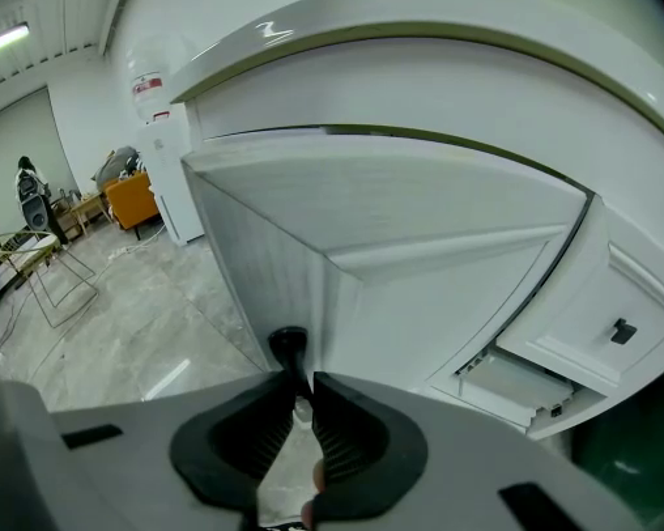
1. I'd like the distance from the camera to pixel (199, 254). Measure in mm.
about 1117 mm
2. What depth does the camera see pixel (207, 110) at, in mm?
about 274 mm
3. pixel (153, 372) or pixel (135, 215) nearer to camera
pixel (153, 372)
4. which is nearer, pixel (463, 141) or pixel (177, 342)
pixel (463, 141)
